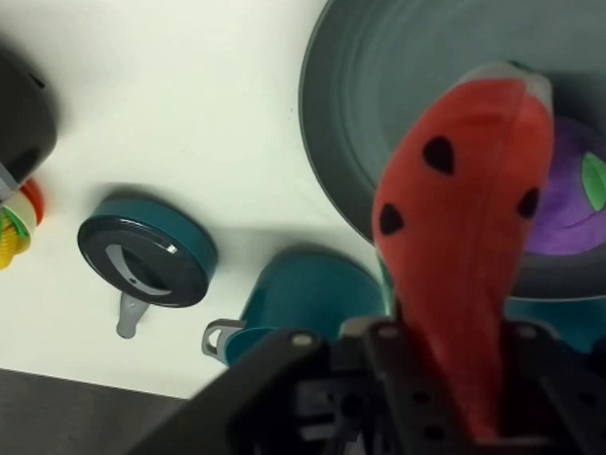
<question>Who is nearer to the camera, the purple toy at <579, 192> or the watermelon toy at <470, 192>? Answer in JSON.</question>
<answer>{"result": "watermelon toy"}</answer>
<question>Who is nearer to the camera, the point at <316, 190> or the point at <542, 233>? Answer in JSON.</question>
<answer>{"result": "point at <542, 233>"}</answer>
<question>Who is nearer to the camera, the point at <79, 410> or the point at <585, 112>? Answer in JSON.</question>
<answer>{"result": "point at <585, 112>"}</answer>
